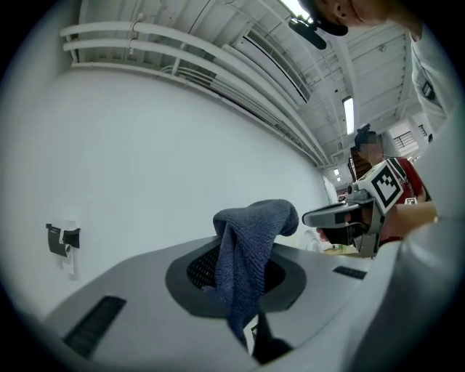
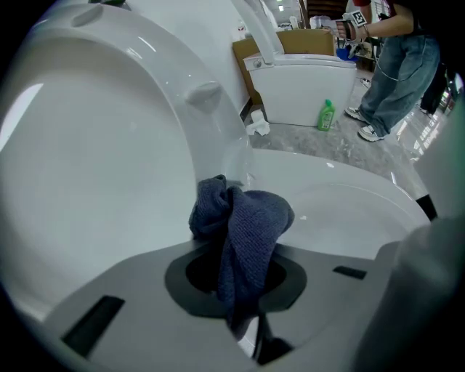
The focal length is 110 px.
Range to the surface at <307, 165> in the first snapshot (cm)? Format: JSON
{"answer_cm": 261.2}
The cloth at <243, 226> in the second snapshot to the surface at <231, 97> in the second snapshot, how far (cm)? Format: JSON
{"answer_cm": 94.5}
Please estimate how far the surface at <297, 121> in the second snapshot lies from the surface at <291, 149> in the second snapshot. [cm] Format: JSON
{"answer_cm": 25.9}
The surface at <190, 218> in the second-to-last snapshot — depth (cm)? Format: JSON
{"answer_cm": 62.7}
